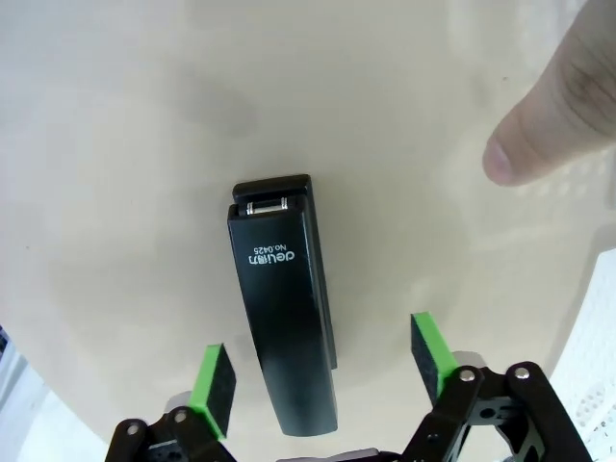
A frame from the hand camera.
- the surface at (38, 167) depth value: 13 centimeters
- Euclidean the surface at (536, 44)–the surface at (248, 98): 13 centimeters
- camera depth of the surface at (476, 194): 15 centimeters
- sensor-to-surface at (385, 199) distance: 15 centimeters
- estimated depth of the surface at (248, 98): 13 centimeters
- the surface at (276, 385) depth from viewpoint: 14 centimeters
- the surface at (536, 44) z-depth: 11 centimeters
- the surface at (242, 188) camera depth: 14 centimeters
